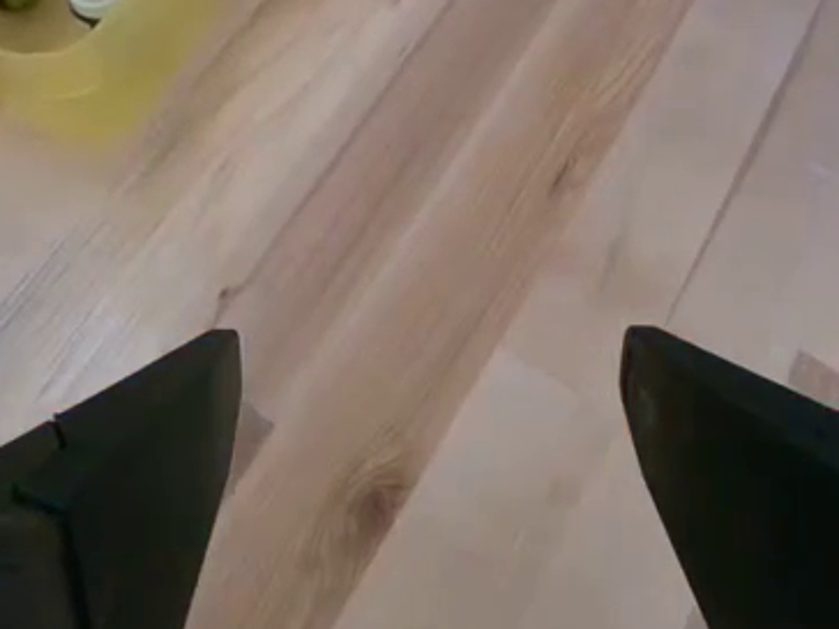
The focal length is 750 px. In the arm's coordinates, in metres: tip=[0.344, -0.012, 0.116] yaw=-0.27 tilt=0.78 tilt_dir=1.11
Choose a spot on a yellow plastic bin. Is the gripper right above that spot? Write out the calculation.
Yellow plastic bin: pixel (79, 77)
Where the gripper would land: (332, 462)
Offset right in the image ≈ -0.074 m
Offset up in the image ≈ 0.088 m
Image right, in the arm's axes = (cos(yaw), sin(yaw)) = (cos(-0.27), sin(-0.27)) = (0.964, -0.267)
Image up, in the arm's axes = (-sin(yaw), cos(yaw)) = (0.267, 0.964)
Move = offset right * image right + offset up * image up = -0.074 * (0.964, -0.267) + 0.088 * (0.267, 0.964) = (-0.048, 0.105) m
Target = tip + move = (0.344, -0.012) + (-0.048, 0.105) = (0.296, 0.093) m
Distance to move = sqrt((-0.048)^2 + 0.105^2) = 0.115 m
Lined up (within 0.02 m)? 0.115 >= 0.02, so no
